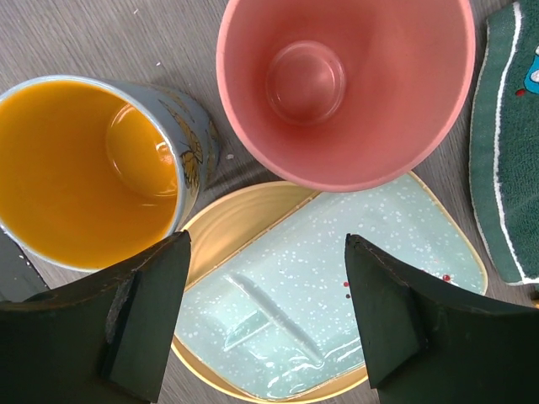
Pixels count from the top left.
> If you use the tan plate at <237, 218> as a reference, is the pink cup on the left or the right in the photo?
Right.
> Would the gripper fingertips overshoot the pink cup given a forward move of 30 cm?
Yes.
> Does pushing the gripper 4 cm ahead make its fingertips undershoot the tan plate at <237, 218>?
Yes.
